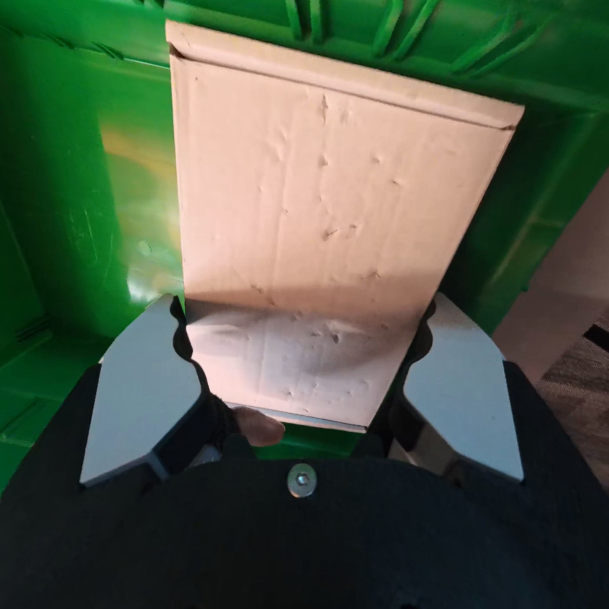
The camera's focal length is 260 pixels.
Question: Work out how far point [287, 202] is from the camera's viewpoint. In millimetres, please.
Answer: 89 millimetres

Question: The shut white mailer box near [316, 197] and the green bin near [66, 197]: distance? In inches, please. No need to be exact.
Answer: 6 inches

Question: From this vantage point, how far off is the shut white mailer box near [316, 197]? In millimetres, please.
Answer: 88 millimetres

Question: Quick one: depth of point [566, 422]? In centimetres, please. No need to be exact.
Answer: 121 centimetres

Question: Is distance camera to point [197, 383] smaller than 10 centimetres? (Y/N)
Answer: Y

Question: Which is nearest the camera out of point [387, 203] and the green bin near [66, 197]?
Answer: point [387, 203]

